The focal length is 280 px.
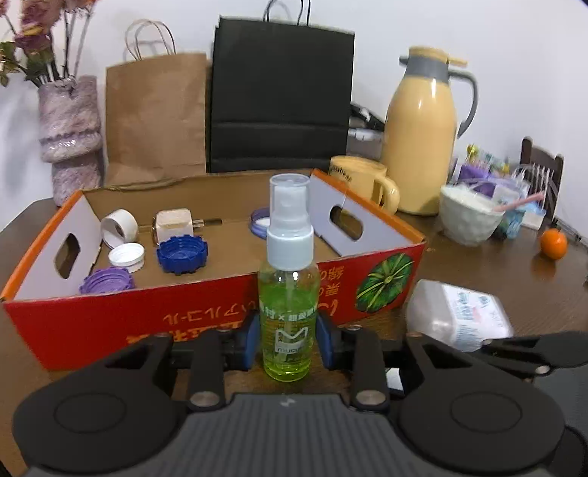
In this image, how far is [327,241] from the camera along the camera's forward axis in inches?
13.82

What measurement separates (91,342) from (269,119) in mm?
433

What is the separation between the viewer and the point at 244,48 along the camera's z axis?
0.40m

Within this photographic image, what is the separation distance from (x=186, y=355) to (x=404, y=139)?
0.48 meters

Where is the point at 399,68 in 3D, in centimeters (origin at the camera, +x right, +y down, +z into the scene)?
(26.8, -43.0, 58.4)

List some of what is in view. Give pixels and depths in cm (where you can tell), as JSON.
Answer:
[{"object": "white plug", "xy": [173, 224], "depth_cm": 29.9}, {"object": "red cardboard box", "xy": [177, 316], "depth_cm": 15.7}, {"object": "orange", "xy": [553, 243]}, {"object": "green spray bottle", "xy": [289, 297], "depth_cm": 12.8}, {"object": "vase", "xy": [69, 135], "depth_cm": 34.8}, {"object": "purple lid", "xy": [260, 222]}]

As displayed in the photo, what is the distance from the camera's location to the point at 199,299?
15.7cm

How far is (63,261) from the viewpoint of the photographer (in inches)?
7.93

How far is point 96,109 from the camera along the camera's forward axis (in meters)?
0.39

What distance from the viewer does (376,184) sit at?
42.0 centimetres

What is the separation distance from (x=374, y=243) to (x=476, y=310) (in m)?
0.12

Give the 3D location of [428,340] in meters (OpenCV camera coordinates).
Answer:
(0.048, 0.036, 0.088)

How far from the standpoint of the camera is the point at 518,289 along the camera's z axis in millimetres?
291

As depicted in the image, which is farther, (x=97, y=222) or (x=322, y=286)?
(x=97, y=222)

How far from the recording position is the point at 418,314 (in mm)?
193

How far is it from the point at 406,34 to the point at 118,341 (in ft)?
2.67

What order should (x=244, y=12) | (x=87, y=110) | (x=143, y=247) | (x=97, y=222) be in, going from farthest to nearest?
(x=244, y=12), (x=87, y=110), (x=97, y=222), (x=143, y=247)

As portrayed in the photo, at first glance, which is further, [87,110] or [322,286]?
[87,110]
